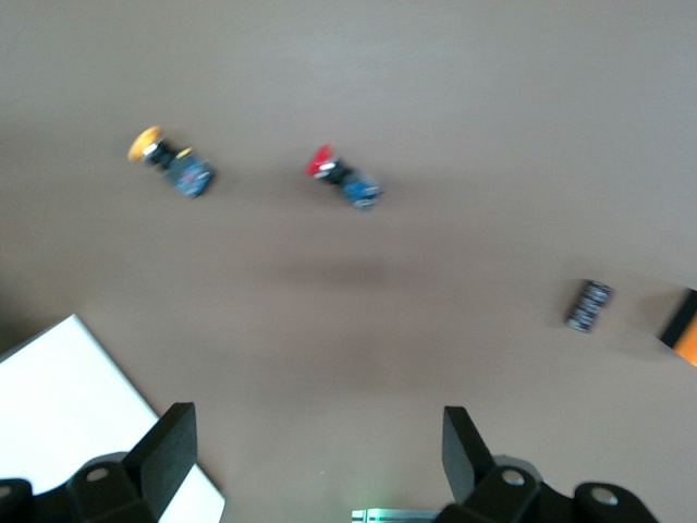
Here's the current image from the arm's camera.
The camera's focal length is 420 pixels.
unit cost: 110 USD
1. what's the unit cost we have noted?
The unit cost is 110 USD.
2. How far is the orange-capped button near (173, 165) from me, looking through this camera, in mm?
approximately 445 mm
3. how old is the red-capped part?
Can't tell from the photo.
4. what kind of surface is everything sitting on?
A plain, smooth grey surface.
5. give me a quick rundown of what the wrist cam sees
Two small push-button-like parts, one with a yellow-orange cap and one with a red cap, both with blue bodies, lie on a plain grey surface. A small dark piece with light markings and a black and orange object are off to the right. Black gripper fingers show at the bottom, with a bright white panel at lower left.
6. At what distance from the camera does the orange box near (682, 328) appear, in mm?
approximately 517 mm
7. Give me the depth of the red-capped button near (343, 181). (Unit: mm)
approximately 447 mm
